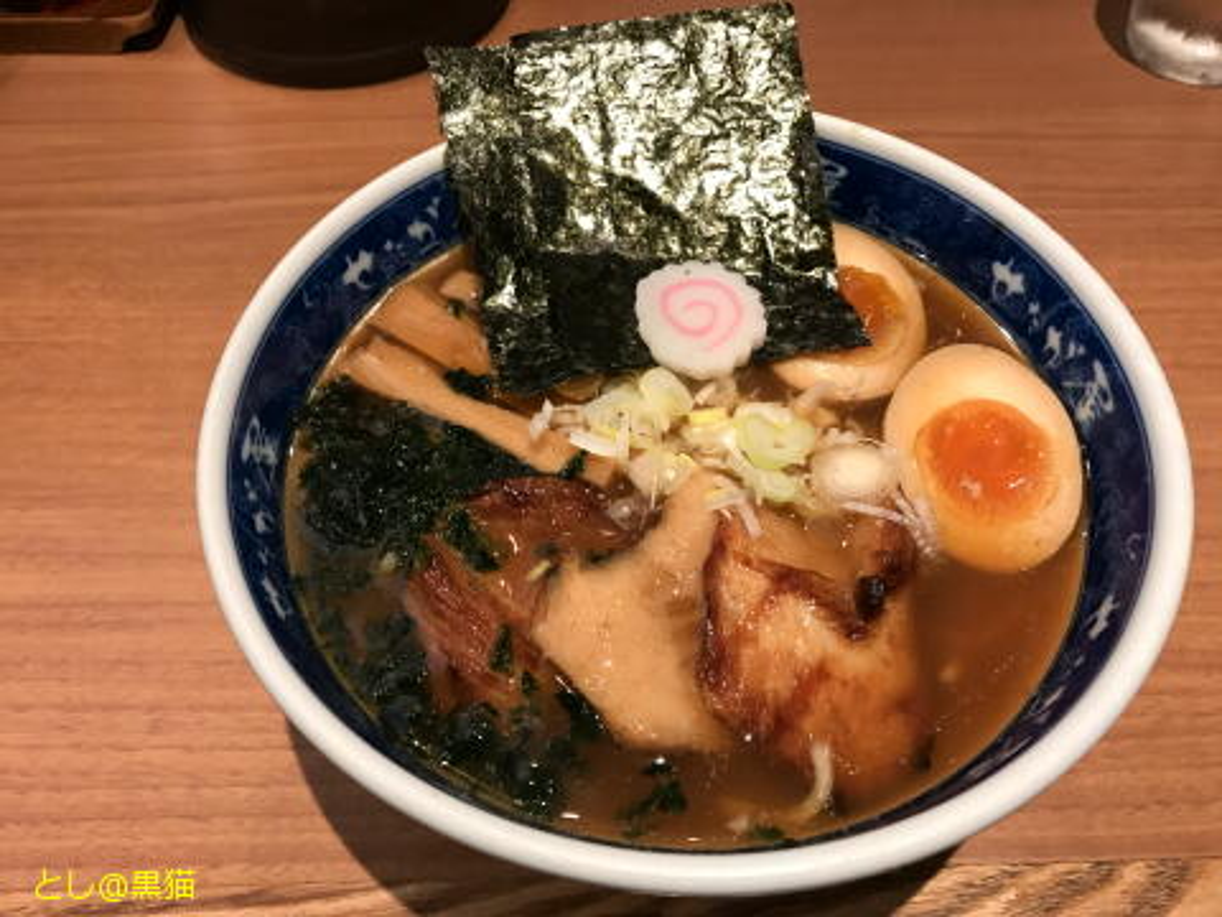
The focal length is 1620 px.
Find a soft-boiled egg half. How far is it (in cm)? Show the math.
Pixel: (986, 457)
Endpoints: (933, 352), (1042, 561)
Span in pixels = √((1042 − 933)² + (561 − 352)²) = 236 px
True span ≈ 5.3 cm
Depth = focal length × true span / span in pixels = 1620 × 5.3 / 236 = 36.4 cm
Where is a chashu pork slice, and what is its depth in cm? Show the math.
Pixel: (818, 655)
Endpoints: (734, 520), (892, 783)
Span in pixels = √((892 − 734)² + (783 − 520)²) = 307 px
True span ≈ 6.2 cm
Depth = focal length × true span / span in pixels = 1620 × 6.2 / 307 = 32.7 cm
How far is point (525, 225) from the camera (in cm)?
39.4
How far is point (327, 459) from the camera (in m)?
0.364
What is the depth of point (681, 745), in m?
0.332
